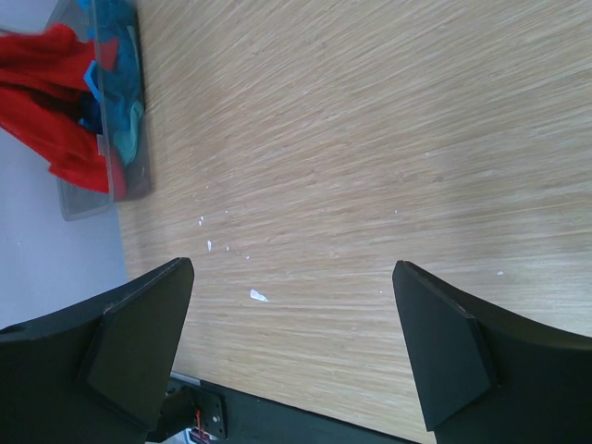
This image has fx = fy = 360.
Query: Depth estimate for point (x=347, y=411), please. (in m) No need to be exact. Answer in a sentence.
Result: From the lens, point (x=347, y=411) is about 0.40 m away.
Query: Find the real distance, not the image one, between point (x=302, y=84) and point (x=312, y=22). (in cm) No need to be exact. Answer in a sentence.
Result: The vector from point (x=302, y=84) to point (x=312, y=22) has a length of 7 cm.
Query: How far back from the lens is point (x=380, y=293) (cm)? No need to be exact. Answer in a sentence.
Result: In camera coordinates, point (x=380, y=293) has a depth of 36 cm.
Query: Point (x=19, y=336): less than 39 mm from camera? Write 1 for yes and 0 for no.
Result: 0
